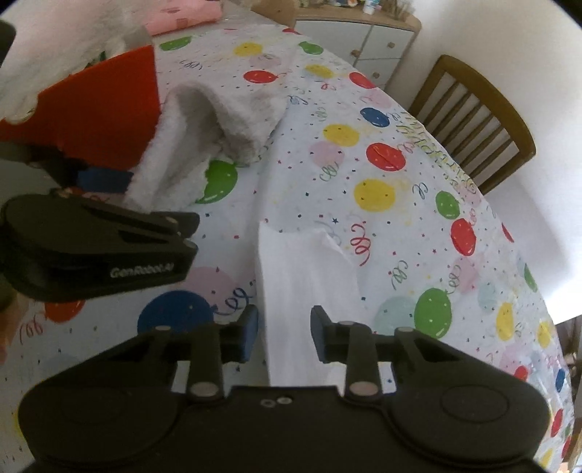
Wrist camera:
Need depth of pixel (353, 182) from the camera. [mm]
Around 245 mm
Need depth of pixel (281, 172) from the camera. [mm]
Around 232 mm
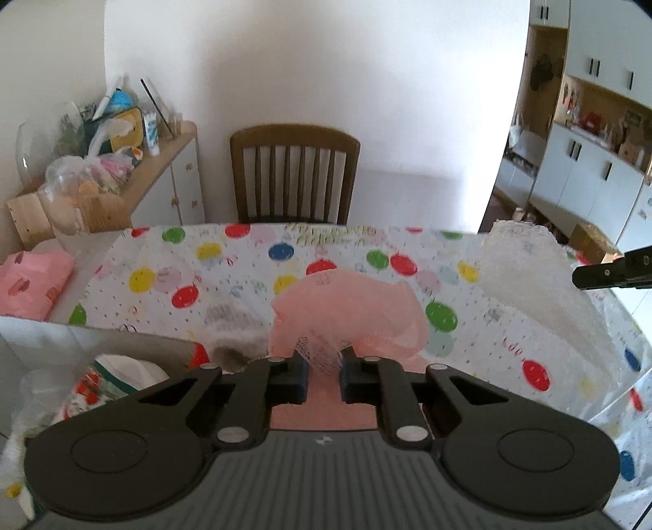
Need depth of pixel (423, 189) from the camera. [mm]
Around 1206 mm
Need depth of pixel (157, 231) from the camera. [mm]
Around 462 mm
